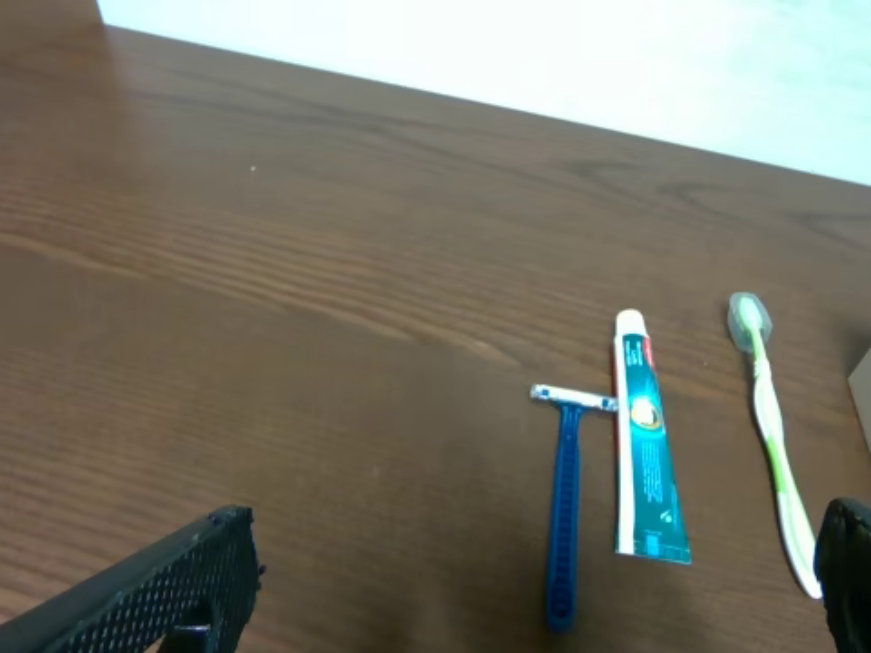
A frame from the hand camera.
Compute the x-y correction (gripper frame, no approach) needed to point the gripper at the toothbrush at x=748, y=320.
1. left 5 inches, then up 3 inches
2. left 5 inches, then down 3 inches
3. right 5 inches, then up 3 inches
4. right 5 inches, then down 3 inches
4
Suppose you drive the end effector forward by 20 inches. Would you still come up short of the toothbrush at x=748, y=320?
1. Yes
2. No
2
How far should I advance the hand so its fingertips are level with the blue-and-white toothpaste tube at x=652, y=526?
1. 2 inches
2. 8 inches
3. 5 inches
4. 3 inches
3
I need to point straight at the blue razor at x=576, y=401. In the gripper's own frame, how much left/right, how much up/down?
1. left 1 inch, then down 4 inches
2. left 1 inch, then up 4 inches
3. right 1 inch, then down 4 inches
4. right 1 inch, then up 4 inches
3
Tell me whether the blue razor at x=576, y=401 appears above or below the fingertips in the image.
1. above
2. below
1
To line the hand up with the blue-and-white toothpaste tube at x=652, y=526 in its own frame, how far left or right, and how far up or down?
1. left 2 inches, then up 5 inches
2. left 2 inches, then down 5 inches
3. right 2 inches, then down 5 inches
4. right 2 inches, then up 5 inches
3
